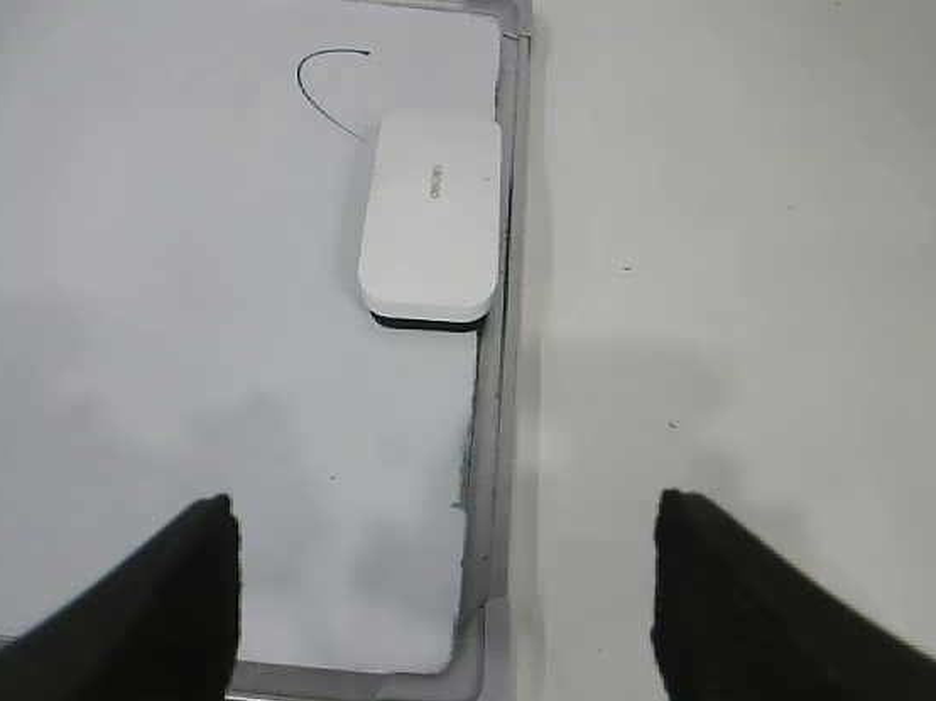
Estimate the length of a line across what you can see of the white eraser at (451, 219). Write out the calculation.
True size ~ 6.1 cm
Edges: (367, 212), (500, 224)
Size in pixels = sqrt((500 - 367)**2 + (224 - 212)**2) = 134 px
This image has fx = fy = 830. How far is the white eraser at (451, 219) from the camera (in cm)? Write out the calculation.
Distance = focal length * true size / size in pixels = 830 * 6.1 / 134 = 37.8 cm
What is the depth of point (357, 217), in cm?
41.8
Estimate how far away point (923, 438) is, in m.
0.372
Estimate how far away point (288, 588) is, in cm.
30.3
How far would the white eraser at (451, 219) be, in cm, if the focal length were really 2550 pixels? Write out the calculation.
Distance = focal length * true size / size in pixels = 2550 * 6.1 / 134 = 116.1 cm
